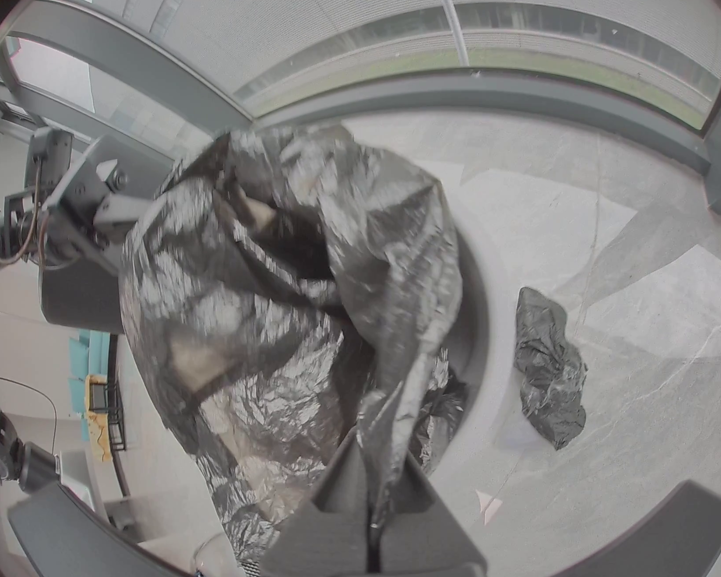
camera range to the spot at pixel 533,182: 300 mm
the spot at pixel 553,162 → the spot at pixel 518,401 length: 390 mm
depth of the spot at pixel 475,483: 242 mm
